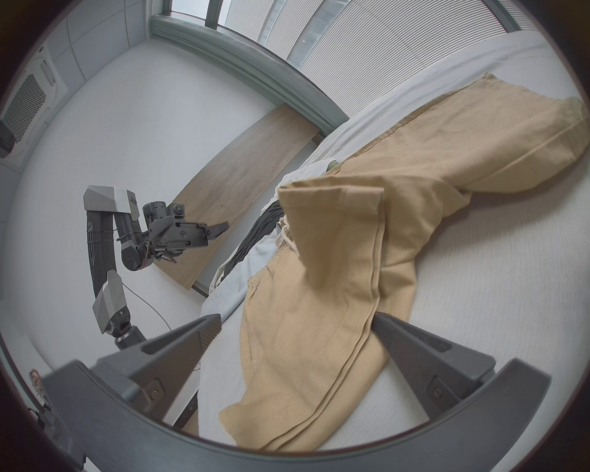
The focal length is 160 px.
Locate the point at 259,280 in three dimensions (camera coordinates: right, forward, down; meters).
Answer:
(-0.064, 0.279, 0.079)

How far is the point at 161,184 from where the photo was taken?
763 millimetres

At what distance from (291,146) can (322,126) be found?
13.70 inches

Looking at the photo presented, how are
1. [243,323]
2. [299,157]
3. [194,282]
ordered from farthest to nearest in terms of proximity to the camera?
[299,157] → [194,282] → [243,323]

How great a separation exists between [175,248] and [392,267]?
31.3 centimetres

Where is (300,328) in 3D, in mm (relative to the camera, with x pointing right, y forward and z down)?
(6, 130, 82)

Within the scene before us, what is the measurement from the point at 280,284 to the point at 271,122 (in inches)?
49.27

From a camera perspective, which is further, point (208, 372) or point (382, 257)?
point (208, 372)

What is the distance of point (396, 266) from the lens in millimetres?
87

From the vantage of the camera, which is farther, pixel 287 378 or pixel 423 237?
pixel 287 378

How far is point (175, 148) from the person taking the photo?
31.42 inches

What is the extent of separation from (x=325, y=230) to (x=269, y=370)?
0.14m

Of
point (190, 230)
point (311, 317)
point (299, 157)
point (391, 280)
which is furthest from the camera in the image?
point (299, 157)

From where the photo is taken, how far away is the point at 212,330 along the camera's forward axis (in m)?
0.08

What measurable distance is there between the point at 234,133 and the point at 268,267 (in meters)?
1.11

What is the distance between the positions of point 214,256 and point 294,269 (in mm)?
819

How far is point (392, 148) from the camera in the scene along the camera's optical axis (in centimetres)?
19.8

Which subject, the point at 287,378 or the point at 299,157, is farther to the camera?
the point at 299,157

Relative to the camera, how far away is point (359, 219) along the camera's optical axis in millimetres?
96

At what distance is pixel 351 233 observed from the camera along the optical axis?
10.3cm

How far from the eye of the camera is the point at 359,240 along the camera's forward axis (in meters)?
0.10

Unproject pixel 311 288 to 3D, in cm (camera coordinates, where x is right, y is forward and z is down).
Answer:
(1.7, 15.2, 5.1)

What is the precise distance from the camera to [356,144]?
37.3 centimetres
